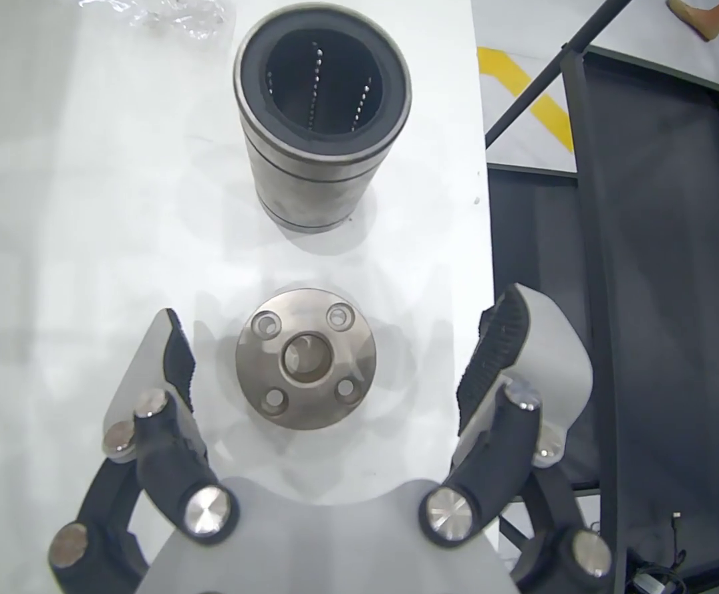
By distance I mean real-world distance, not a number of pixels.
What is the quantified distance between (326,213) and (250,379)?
0.072m

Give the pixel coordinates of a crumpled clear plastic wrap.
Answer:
(146,1)

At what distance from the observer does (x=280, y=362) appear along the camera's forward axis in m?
0.121

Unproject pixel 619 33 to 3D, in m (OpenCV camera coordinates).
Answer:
(0.937, -0.943, 1.063)

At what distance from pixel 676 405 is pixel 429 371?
497mm

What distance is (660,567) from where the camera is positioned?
36.4 cm

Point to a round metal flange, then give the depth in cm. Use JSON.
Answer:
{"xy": [305, 358], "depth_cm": 12.2}

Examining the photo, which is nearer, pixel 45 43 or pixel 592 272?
pixel 45 43

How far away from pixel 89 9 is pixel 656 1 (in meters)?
1.995

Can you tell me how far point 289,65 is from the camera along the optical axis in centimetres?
9.8

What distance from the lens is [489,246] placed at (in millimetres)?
171

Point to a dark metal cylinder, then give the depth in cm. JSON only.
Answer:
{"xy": [317, 118], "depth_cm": 12.9}

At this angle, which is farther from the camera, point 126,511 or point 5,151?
point 5,151

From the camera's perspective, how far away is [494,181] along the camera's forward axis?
0.793m

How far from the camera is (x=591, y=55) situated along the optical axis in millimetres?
455

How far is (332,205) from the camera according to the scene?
120 millimetres

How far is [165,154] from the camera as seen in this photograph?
0.142 meters

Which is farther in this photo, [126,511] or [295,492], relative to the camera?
[295,492]

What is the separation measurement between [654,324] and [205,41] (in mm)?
586

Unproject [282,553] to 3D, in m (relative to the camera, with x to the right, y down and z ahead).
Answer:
(-0.014, 0.045, 0.053)
